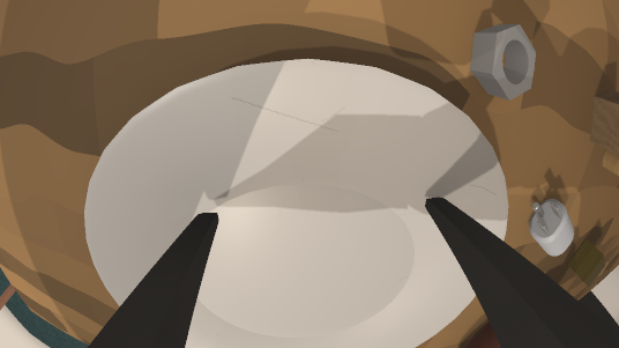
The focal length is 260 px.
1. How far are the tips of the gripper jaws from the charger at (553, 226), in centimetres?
Approximately 14.3 cm.
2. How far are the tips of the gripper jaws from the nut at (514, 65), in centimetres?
Approximately 9.7 cm.
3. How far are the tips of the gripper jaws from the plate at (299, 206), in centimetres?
Approximately 1.2 cm.
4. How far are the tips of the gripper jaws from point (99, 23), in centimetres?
Approximately 11.1 cm.
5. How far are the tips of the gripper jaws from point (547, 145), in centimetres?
Approximately 13.2 cm.
